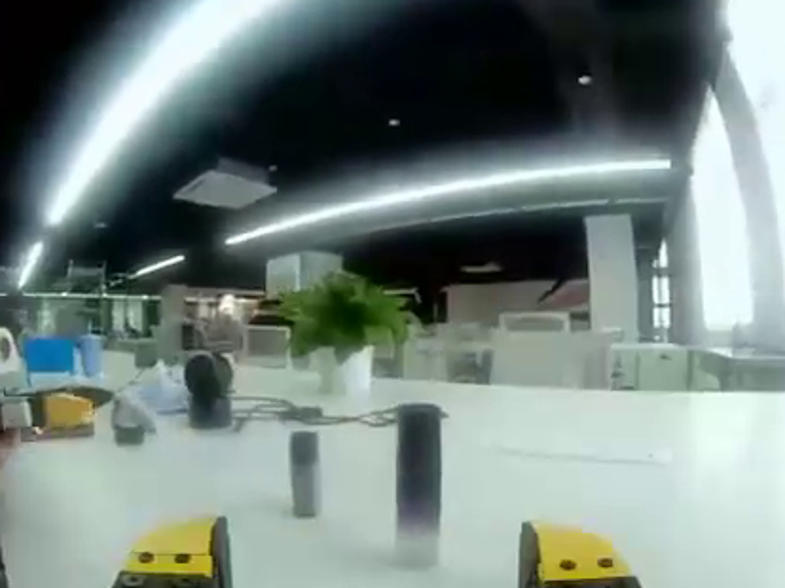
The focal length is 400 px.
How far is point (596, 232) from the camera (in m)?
4.455
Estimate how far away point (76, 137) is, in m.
2.316
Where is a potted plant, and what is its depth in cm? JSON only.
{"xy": [342, 315], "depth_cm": 96.5}
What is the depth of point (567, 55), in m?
1.951
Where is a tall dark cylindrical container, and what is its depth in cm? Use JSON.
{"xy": [418, 454], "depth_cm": 26.1}
